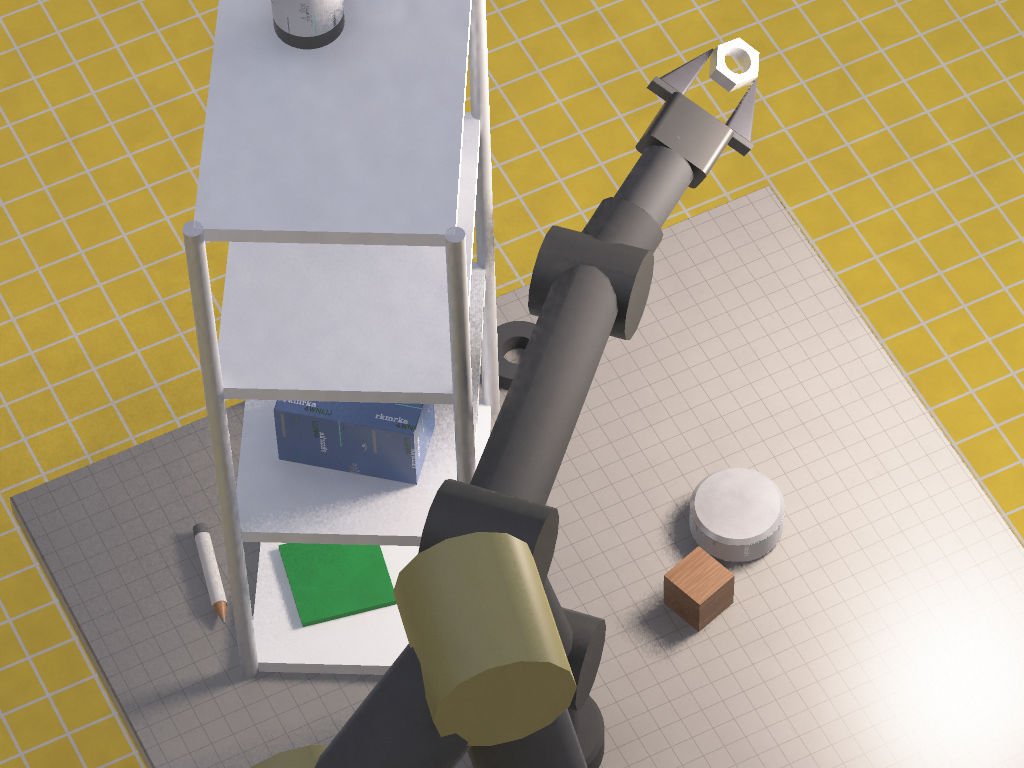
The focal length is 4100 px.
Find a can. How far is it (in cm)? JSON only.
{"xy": [736, 514], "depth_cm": 367.4}
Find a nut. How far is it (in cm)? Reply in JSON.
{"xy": [727, 76], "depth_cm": 357.5}
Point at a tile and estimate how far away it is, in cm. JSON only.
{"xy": [336, 580], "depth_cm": 365.7}
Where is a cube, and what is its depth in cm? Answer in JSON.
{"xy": [698, 589], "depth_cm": 361.6}
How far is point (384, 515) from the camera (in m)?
3.457
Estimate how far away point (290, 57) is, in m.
3.221
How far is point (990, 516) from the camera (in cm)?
371.0
